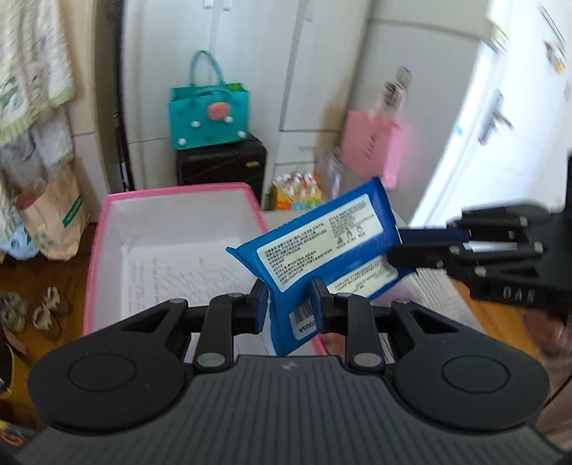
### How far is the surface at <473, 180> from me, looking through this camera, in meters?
0.883 m

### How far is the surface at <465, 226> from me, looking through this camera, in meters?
0.174 m

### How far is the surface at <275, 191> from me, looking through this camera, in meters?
1.335 m

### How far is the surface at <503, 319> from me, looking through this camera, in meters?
1.124 m

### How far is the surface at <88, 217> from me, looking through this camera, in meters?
0.948 m

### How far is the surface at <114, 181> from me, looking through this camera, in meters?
1.133 m

